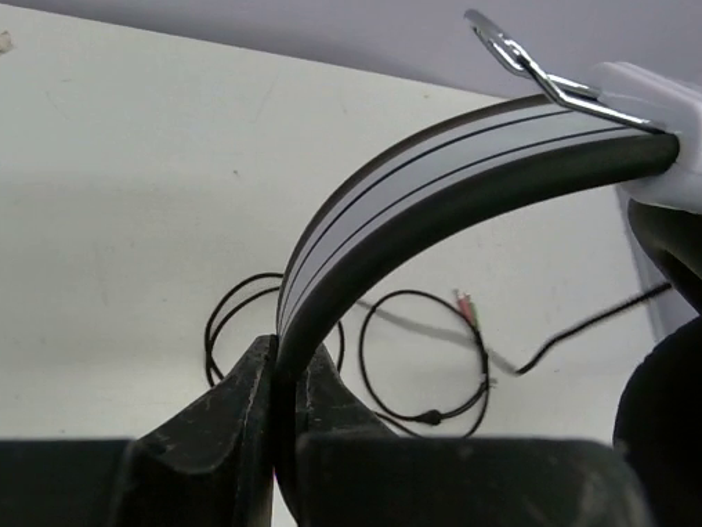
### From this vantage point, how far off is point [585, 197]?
about 82.7 centimeters

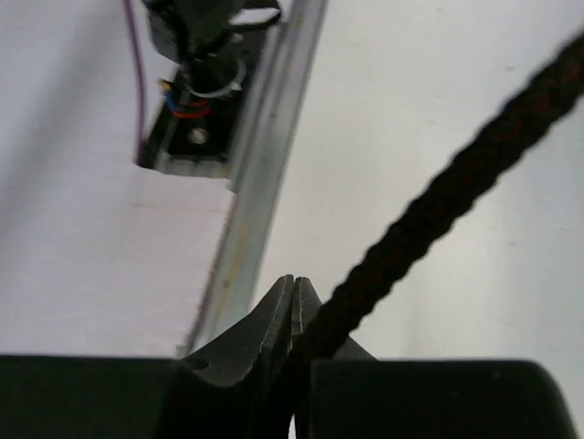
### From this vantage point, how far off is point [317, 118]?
about 44.7 centimeters

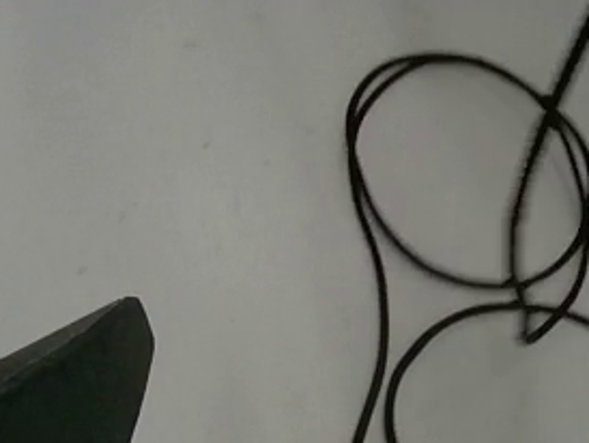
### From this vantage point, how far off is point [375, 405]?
about 38.2 centimeters

